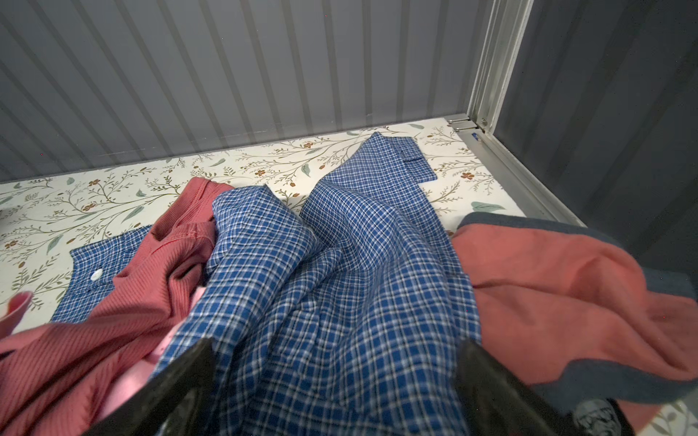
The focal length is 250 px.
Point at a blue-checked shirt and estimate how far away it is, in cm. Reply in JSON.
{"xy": [335, 311], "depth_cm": 14.2}
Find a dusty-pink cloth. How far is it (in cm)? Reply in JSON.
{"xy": [132, 380], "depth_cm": 10.7}
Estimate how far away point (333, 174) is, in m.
0.310
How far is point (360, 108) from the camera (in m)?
0.445
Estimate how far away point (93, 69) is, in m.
0.387
